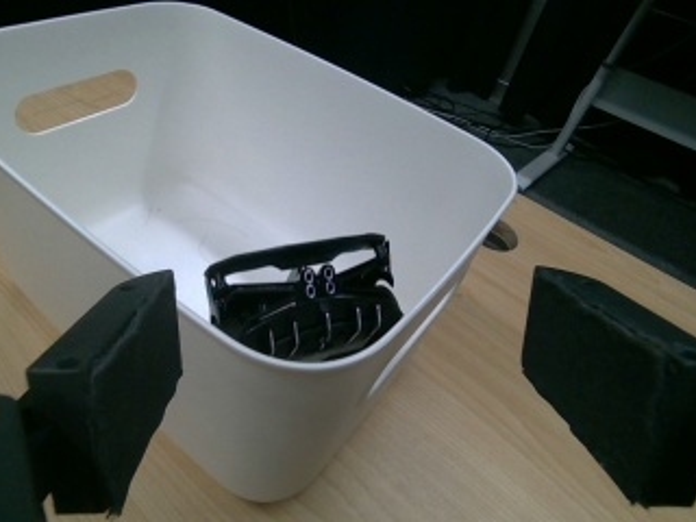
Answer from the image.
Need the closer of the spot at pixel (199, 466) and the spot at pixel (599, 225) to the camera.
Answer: The spot at pixel (199, 466)
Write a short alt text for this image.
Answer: A robot gripper's view of a white bin holding a black plastic object.
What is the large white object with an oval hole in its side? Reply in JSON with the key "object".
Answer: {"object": "bin"}
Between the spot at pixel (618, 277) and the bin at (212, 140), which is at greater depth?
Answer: The spot at pixel (618, 277)
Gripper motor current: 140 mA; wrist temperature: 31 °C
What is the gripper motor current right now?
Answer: The gripper motor current is 140 mA.
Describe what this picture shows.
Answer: A white plastic bin with a black plastic item inside stands on a light wooden surface, with two dark gripper fingers in the foreground.
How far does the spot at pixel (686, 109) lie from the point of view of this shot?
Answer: 166.5 cm
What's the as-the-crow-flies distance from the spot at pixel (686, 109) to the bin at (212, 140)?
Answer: 184.4 cm
